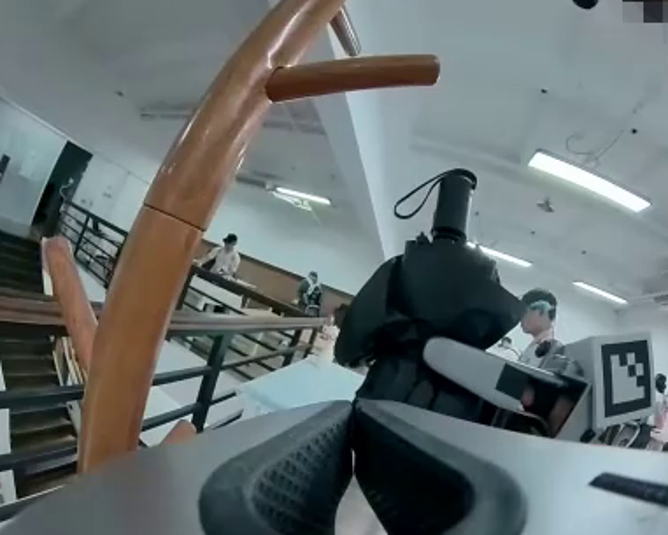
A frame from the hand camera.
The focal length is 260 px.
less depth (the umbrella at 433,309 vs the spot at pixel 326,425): spot at pixel 326,425
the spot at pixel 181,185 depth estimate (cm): 11.2
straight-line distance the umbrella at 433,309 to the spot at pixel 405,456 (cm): 12.5
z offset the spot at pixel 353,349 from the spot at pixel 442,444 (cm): 14.5
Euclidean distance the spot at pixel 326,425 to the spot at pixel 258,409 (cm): 123.6
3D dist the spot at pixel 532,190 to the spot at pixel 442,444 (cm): 471.6
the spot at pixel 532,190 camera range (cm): 343.2
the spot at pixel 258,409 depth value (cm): 111.2
